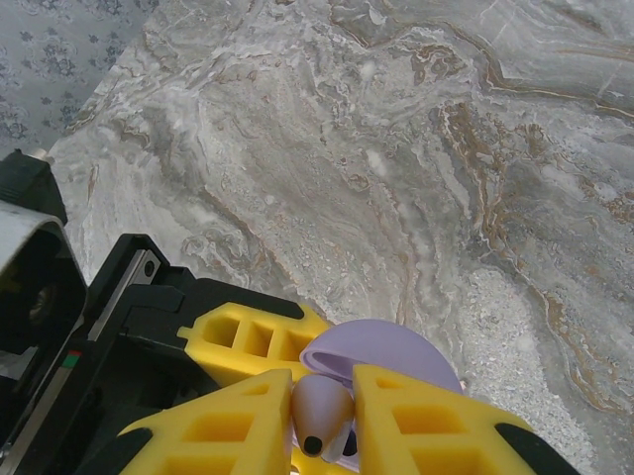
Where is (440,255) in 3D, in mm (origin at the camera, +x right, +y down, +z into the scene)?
(103, 16, 329)

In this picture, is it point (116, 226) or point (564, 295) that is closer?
point (564, 295)

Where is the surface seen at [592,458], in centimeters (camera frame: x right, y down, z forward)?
(18.3, 14.8, 25.6)

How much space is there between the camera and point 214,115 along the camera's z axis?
463 mm

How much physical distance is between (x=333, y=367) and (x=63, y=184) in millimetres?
548

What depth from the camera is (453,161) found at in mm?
349

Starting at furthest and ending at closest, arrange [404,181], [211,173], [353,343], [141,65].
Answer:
[141,65] > [211,173] > [404,181] > [353,343]

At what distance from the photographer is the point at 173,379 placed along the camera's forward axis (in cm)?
14.4

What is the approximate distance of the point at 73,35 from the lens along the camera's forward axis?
554 mm

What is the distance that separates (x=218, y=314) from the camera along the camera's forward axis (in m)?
0.13

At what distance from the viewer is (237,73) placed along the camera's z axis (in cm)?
47.1

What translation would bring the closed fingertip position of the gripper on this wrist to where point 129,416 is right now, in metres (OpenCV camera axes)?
(-0.060, 0.020, 0.026)

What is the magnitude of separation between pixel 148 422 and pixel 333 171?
0.34 metres

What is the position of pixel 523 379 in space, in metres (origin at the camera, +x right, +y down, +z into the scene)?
(0.151, 0.105, 0.282)

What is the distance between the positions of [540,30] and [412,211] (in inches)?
8.31

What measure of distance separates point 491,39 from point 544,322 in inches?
10.63

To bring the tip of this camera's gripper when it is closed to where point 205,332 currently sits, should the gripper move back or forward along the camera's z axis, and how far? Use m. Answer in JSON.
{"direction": "forward", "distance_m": 0.032}

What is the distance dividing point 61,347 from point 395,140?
32.4cm

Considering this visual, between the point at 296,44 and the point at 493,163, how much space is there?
269mm

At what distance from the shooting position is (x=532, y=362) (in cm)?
28.4

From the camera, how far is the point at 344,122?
1.312 ft

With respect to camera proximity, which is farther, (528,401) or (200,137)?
(200,137)

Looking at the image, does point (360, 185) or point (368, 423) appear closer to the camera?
point (368, 423)

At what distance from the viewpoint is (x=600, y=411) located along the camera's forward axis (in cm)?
26.2

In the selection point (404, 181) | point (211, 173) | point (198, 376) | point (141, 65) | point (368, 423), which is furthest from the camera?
point (141, 65)

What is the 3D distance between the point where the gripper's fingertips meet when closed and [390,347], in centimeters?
2.4

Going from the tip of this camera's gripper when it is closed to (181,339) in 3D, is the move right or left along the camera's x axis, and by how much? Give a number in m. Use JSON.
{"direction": "left", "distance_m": 0.045}
